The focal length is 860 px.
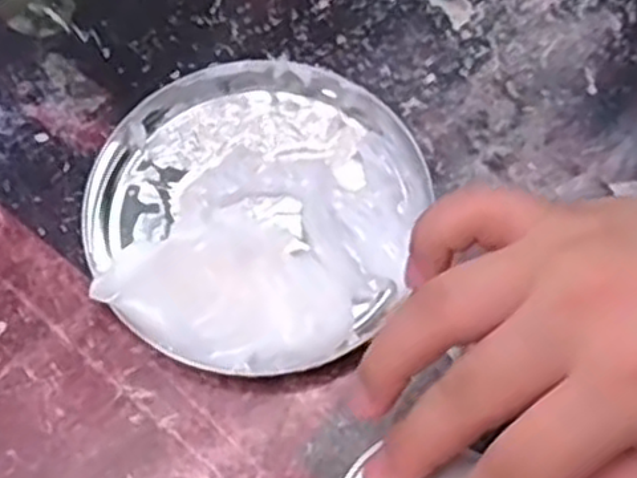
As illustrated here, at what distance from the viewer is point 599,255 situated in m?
0.22

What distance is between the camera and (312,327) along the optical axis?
11.67 inches

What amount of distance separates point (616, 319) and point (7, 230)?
22.7 cm

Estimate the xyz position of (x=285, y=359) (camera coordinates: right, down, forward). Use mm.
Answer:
(-12, 41, 296)

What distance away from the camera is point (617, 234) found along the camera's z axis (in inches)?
8.74

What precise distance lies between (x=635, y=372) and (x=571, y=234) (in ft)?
0.12

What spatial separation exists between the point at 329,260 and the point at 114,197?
8.9 centimetres

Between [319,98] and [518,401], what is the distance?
175 mm

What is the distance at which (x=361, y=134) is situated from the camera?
1.142 ft

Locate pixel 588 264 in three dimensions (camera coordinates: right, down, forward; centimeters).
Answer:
(6.5, 0.6, 21.5)

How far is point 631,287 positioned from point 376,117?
159 millimetres

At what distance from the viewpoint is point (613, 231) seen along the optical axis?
22.2 centimetres

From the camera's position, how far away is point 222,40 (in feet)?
1.22

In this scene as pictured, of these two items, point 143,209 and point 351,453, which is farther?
point 143,209

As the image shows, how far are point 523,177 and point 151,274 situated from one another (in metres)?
0.15

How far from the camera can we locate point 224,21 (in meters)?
0.38

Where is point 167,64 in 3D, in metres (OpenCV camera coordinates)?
(-0.065, -0.075, 0.364)

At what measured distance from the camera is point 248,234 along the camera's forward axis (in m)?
0.31

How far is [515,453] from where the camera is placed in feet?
0.70
